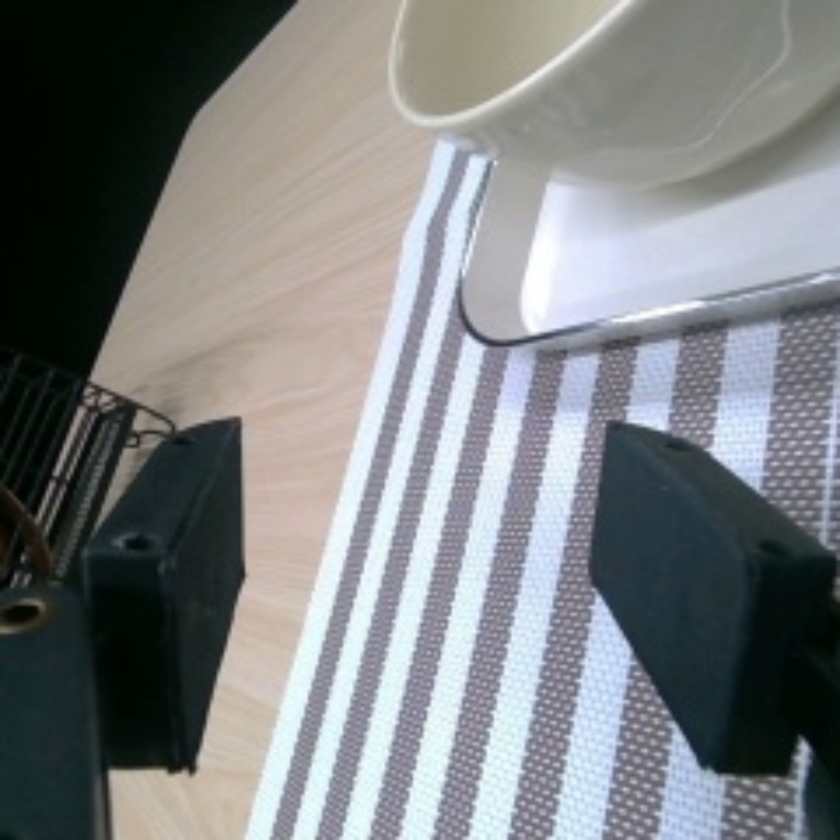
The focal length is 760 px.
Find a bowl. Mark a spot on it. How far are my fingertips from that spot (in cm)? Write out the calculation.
Where the fingertips would meet: at (405, 464), depth: about 11.2 cm
Bowl: at (617, 92), depth: about 13.4 cm
Forward = object depth - fingertip depth = 13.4 - 11.2 = 2.2 cm
Right of the fingertips: about 3.9 cm
Down from the fingertips: about -6.4 cm
Straight-line distance = sqrt(forward^2 + right^2 + down^2) = sqrt(2.2^2 + 3.9^2 + (-6.4)^2) = 7.8 cm
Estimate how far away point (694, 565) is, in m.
0.078
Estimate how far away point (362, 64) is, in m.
0.425
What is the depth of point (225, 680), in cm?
28.9
